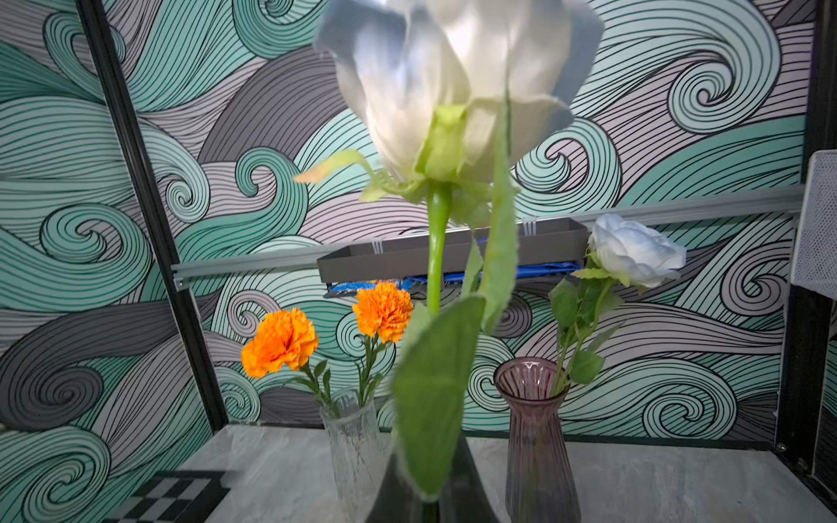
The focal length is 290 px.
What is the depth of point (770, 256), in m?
0.458
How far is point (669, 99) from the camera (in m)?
0.444
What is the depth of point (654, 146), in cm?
46.2
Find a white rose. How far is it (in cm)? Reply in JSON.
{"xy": [637, 255], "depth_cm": 28.0}
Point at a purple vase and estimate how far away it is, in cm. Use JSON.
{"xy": [542, 496], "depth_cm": 39.1}
